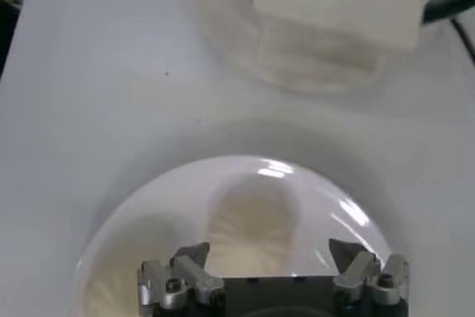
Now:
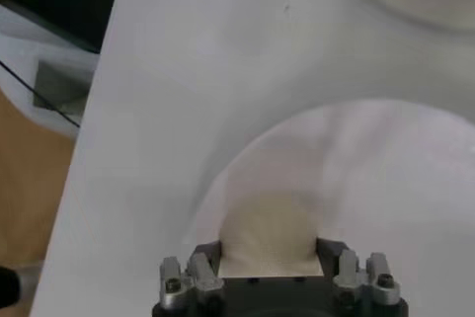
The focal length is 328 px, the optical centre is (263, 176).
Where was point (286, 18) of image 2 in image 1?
[165, 86]
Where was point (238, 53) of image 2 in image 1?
[122, 117]
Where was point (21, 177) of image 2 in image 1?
out of view
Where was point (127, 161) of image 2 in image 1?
[18, 216]
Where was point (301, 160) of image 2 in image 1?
[174, 211]
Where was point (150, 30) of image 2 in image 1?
[41, 96]
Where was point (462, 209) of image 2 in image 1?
[312, 245]
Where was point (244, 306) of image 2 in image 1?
on the gripper
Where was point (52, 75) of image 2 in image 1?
out of view
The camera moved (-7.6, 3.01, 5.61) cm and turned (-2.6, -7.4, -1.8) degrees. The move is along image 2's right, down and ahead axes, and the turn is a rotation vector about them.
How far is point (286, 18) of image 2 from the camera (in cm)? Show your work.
In image 1: (165, 86)
Lens distortion: small
With the camera's turn undone = (165, 86) rotated by (2.6, 7.4, 1.8) degrees = (212, 70)
Disparity in x = 212 − 286 = -74 px
Pixels from centre = 212 − 263 = -51 px
Depth = (focal length × move right − pixels from centre × move ahead) ÷ disparity = (328 × (-7.6) − (-51) × 5.61) ÷ (-74) = (-2492.8 − (-286.11)) ÷ (-74) = -2206.69 ÷ (-74) = 29.8 cm
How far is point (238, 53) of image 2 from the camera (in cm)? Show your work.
In image 1: (122, 117)
Lens distortion: small
With the camera's turn undone = (122, 117) rotated by (2.6, 7.4, 1.8) degrees = (171, 101)
Disparity in x = 171 − 238 = -67 px
Pixels from centre = 171 − 263 = -92 px
Depth = (focal length × move right − pixels from centre × move ahead) ÷ disparity = (328 × (-7.6) − (-92) × 5.61) ÷ (-67) = (-2492.8 − (-516.12)) ÷ (-67) = -1976.68 ÷ (-67) = 29.5 cm
